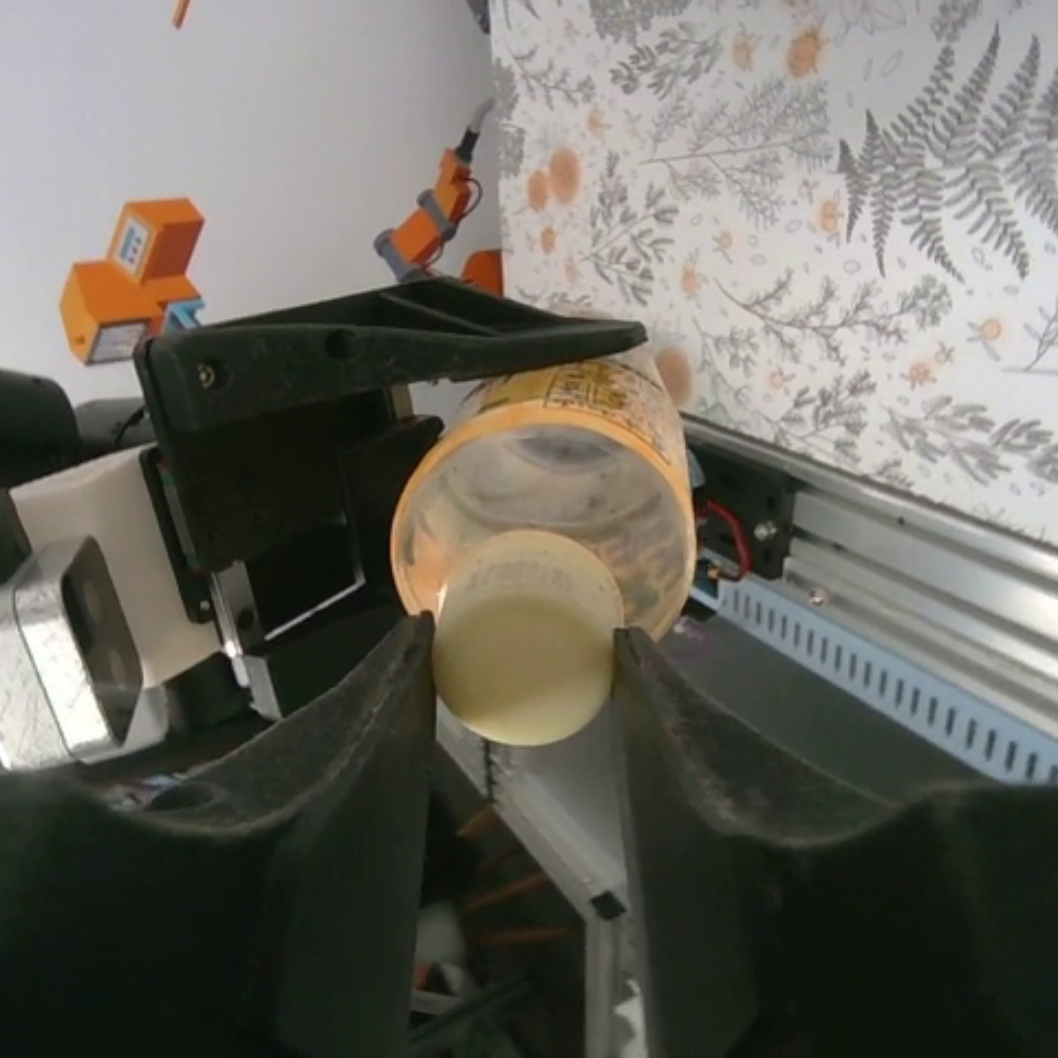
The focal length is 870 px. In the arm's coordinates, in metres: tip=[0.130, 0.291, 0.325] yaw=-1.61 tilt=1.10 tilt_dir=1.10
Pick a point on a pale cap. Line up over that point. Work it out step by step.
Pale cap: at (527, 655)
Going straight down, the gripper lands: right of the image
Error right in the image ≈ 0.012 m, ignoring height (the point only appears left of the landing spot because of the viewpoint)
Error up in the image ≈ 0.005 m
Image right, in the arm's axes = (cos(yaw), sin(yaw)) = (cos(-1.61), sin(-1.61)) = (-0.039, -0.999)
Image up, in the arm's axes = (-sin(yaw), cos(yaw)) = (0.999, -0.039)
Move = error right × image right + error up × image up = 0.012 × (-0.039, -0.999) + 0.005 × (0.999, -0.039) = (0.005, -0.012) m
New position = tip + move = (0.130, 0.291) + (0.005, -0.012) = (0.135, 0.279) m
Length of the move = √(0.005² + (-0.012)²) = 0.013 m
Lined up before moving (within 0.02 m)? 0.013 < 0.02, so yes
